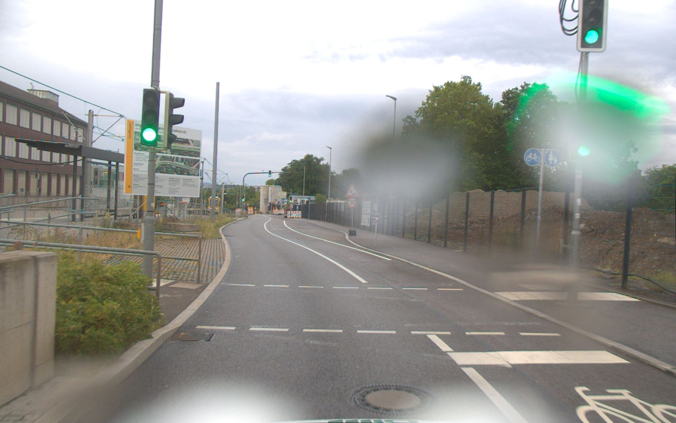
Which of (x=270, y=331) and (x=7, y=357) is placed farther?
(x=270, y=331)

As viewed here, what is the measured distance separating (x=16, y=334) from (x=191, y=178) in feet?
75.0

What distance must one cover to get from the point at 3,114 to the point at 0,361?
8764 cm

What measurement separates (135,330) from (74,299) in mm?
700

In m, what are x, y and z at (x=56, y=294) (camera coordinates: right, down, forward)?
(-2.32, 0.67, 4.59)

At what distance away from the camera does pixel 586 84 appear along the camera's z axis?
30.4ft

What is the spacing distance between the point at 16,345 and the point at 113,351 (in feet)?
3.85

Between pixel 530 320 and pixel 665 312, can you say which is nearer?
pixel 530 320

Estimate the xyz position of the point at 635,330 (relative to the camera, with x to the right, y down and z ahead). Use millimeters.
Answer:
(3625, 1451, 7054)

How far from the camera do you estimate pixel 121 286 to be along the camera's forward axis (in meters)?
6.41

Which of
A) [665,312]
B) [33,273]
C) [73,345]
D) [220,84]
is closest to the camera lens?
[33,273]

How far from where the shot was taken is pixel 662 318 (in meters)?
7.93

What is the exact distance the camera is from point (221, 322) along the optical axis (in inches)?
305

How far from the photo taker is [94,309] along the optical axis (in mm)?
5247

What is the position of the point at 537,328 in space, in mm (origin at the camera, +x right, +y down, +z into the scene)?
(2535, 1502, 7426)

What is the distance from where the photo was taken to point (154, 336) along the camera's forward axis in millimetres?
6277

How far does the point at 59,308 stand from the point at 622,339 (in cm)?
600

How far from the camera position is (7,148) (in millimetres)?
79836

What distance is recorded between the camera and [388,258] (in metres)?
17.6

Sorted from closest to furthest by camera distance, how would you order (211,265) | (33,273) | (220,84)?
(33,273)
(211,265)
(220,84)

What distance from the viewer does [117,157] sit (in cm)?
2570

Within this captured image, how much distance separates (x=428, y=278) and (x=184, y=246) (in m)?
10.8

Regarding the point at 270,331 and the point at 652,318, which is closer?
the point at 270,331
